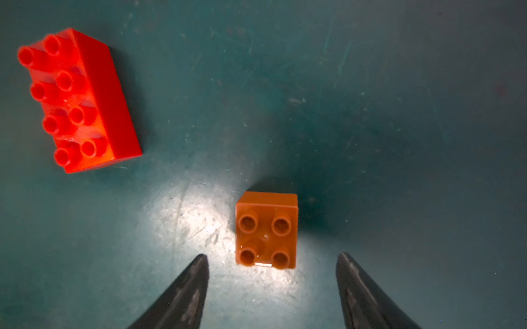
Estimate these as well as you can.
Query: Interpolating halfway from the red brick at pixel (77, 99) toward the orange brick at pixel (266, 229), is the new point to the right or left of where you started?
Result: right
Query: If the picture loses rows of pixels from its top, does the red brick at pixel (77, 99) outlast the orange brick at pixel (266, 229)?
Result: no
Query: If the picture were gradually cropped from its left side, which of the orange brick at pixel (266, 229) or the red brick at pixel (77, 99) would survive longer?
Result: the orange brick
